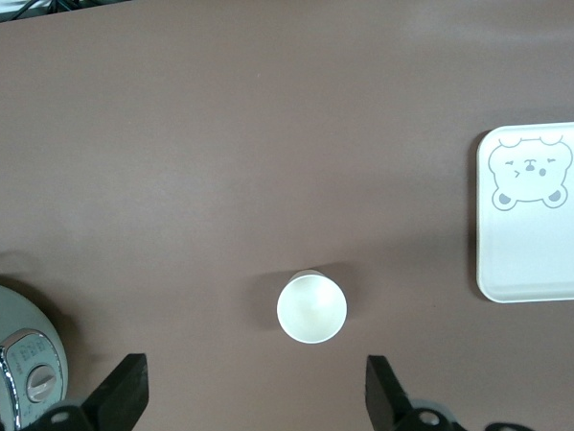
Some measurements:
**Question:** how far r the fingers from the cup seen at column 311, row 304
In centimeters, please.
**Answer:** 30.6 centimeters

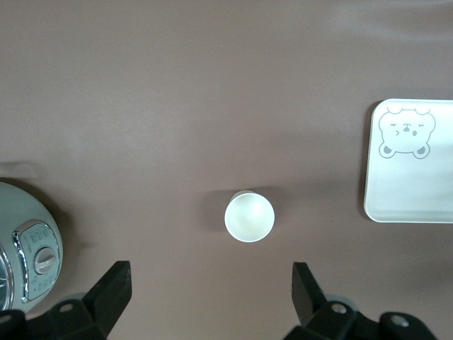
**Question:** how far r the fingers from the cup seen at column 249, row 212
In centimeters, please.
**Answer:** 31.9 centimeters

